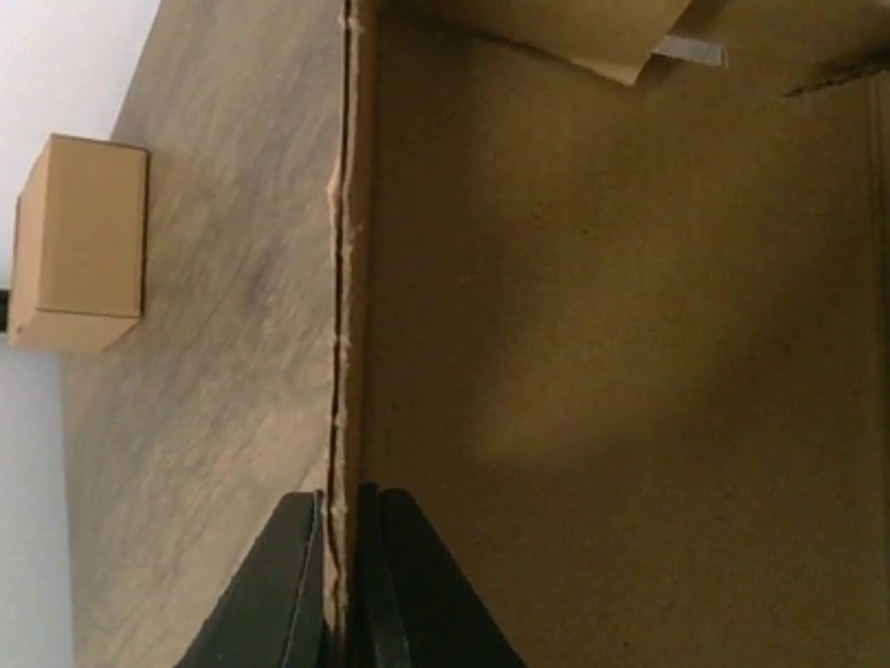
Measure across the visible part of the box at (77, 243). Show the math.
Real span ≈ 13.8 cm
Endpoints: (73, 351), (82, 138)
Span in the image = √((82 - 73)² + (351 - 138)²) = 213 px
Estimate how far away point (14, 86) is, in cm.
63.6
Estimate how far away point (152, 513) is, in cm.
45.8
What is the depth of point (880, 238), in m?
0.14
